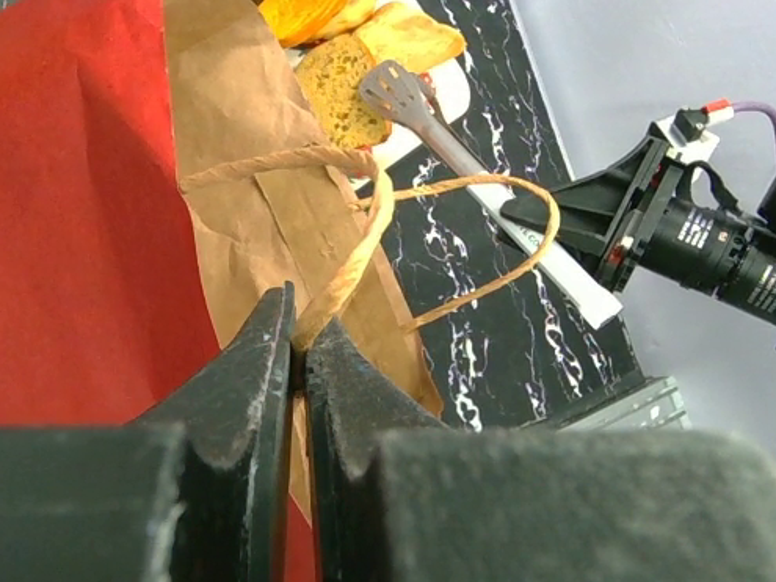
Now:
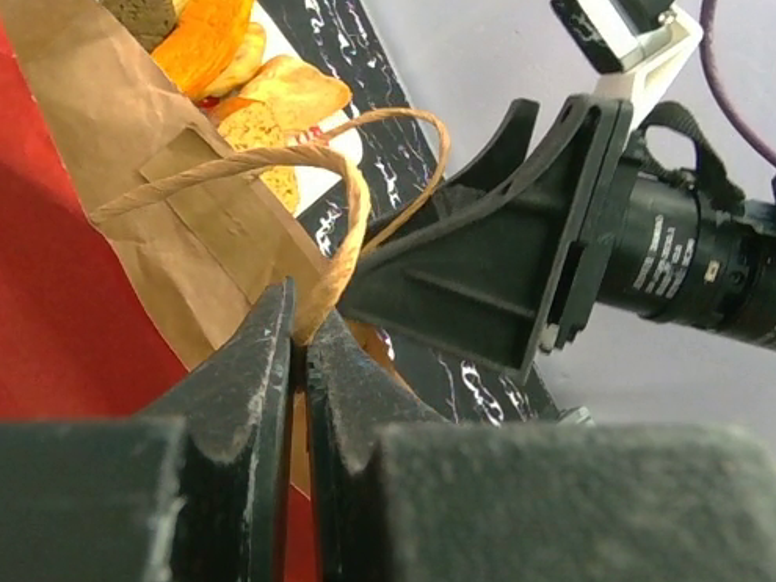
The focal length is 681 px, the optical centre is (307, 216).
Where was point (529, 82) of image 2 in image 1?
[657, 38]
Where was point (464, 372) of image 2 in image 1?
[547, 328]
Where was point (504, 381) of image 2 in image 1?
[588, 341]
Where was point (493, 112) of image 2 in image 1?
[615, 69]
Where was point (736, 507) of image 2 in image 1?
on the gripper
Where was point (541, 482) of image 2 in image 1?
on the gripper
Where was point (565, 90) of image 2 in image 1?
[696, 50]
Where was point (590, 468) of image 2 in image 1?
on the gripper
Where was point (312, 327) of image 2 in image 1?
moved
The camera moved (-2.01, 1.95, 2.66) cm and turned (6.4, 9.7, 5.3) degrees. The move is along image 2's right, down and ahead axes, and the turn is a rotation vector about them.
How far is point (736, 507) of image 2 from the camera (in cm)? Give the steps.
In image 1: it moves with the camera, so can't triangulate
Depth by eye ~ 3.1 cm
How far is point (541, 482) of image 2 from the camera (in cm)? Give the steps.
In image 1: it moves with the camera, so can't triangulate
Depth by eye ~ 3.2 cm
